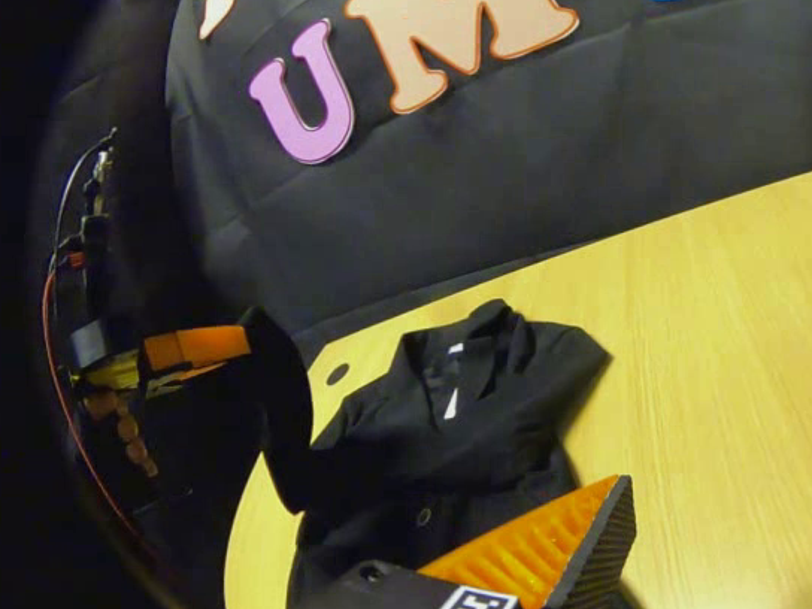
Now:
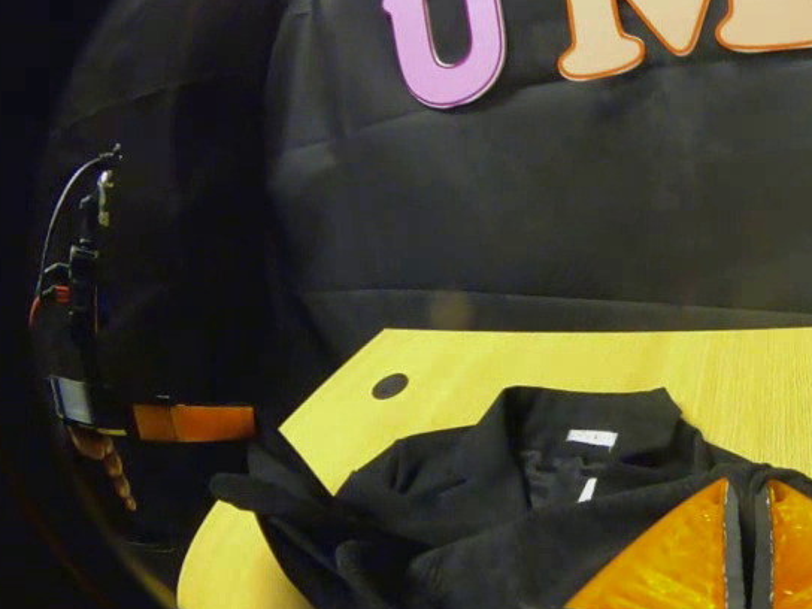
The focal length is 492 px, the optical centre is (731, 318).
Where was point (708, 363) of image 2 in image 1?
[540, 280]
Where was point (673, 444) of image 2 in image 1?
[499, 320]
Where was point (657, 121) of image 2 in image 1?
[471, 125]
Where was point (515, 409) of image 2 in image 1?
[414, 346]
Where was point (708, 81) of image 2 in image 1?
[497, 85]
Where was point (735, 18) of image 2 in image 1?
[500, 36]
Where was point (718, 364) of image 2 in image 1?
[547, 279]
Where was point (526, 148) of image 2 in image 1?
[387, 172]
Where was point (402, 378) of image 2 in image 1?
[345, 366]
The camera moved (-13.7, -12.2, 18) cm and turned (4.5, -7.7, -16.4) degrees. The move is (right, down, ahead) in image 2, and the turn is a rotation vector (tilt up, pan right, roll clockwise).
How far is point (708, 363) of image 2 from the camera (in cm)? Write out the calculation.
Match in image 1: (540, 280)
Lens distortion: too large to triangulate
Depth ≈ 51.1 cm
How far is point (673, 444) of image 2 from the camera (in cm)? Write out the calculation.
Match in image 1: (499, 320)
Lens distortion: too large to triangulate
Depth ≈ 37.1 cm
